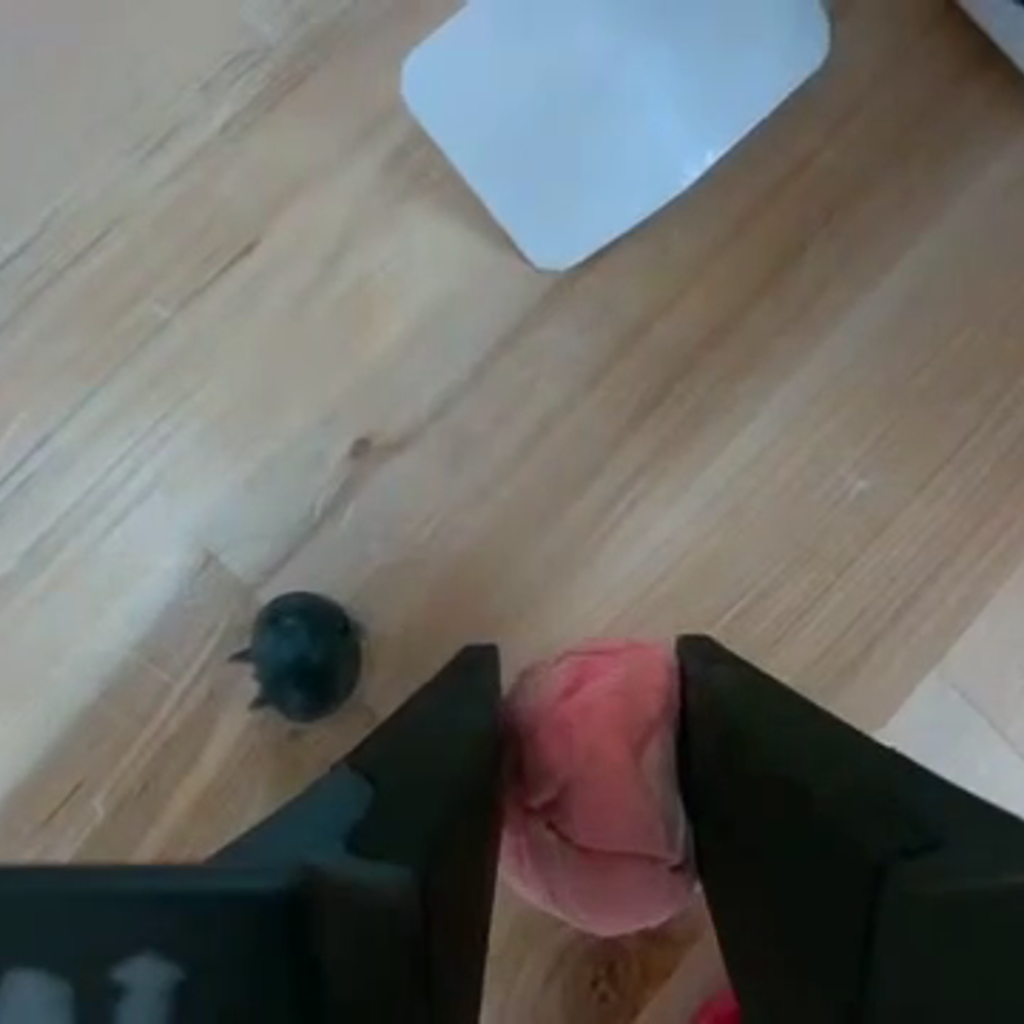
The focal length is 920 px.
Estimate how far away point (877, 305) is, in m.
0.14
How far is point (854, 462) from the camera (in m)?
0.13
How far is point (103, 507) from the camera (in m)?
0.12
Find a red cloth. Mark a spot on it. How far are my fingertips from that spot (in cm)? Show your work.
Where the fingertips would meet: pixel (583, 682), depth ≈ 11.0 cm
Red cloth: pixel (593, 809), depth ≈ 10.0 cm
Forward = object depth - fingertip depth = 10.0 - 11.0 = -1.0 cm
Right of the fingertips ≈ 0.0 cm
Down from the fingertips ≈ 1.2 cm
Distance = √(forward² + right² + down²) = √((-1.0)² + 0.0² + 1.2²) = 1.6 cm
